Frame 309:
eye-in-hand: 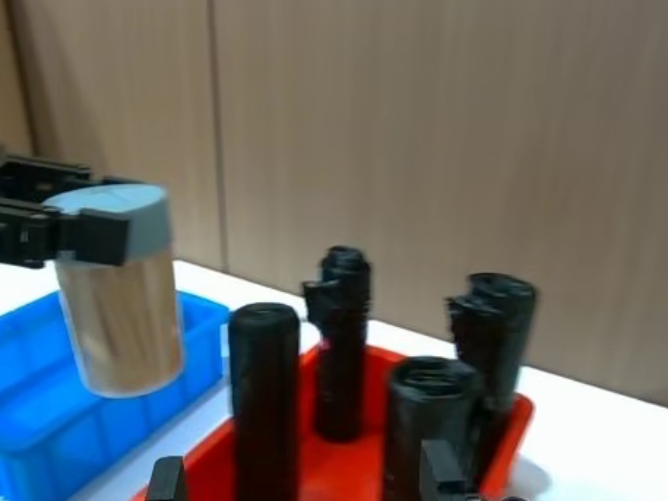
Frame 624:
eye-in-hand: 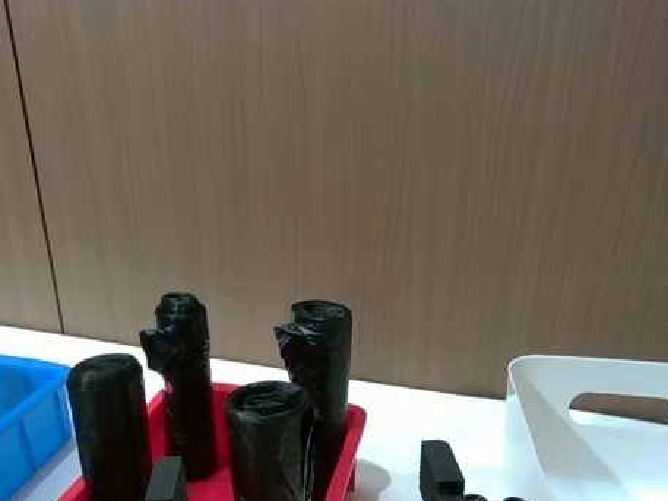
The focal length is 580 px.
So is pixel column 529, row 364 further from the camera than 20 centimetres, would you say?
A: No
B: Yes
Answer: B: Yes
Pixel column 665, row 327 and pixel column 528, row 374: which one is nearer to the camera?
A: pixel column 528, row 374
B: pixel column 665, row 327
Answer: A: pixel column 528, row 374
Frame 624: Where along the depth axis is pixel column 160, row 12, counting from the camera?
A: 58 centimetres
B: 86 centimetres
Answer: A: 58 centimetres
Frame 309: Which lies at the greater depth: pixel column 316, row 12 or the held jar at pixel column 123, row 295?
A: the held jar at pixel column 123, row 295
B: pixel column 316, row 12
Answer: B: pixel column 316, row 12
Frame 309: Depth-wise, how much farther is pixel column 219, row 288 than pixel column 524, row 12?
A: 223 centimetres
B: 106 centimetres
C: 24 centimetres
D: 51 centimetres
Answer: C: 24 centimetres
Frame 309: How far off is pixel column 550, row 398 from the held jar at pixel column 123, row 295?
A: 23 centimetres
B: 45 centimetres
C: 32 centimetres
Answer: B: 45 centimetres
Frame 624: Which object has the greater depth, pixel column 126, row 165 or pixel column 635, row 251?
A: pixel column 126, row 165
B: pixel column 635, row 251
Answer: A: pixel column 126, row 165
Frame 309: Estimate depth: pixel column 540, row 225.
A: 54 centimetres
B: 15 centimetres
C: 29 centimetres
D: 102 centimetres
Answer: A: 54 centimetres
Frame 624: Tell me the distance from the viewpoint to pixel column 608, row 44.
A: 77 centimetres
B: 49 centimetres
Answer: B: 49 centimetres
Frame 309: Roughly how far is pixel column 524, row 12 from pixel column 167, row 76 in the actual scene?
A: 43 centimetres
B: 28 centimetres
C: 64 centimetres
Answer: A: 43 centimetres
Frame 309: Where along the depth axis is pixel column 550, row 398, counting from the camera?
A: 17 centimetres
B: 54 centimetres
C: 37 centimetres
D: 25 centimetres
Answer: B: 54 centimetres
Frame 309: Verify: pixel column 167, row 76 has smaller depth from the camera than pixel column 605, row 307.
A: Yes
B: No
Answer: B: No
